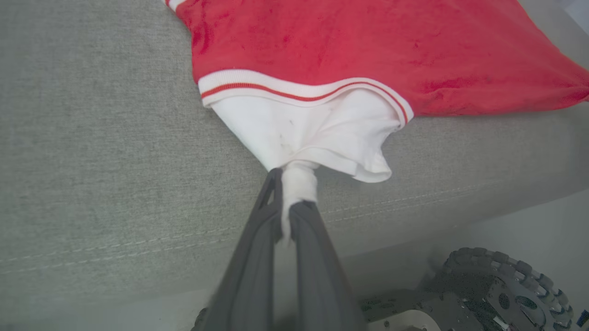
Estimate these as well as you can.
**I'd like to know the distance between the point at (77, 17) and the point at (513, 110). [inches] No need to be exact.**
16

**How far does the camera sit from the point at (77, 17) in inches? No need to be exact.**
6

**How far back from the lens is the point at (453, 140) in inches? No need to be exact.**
9

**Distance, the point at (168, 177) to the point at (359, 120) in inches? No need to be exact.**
5

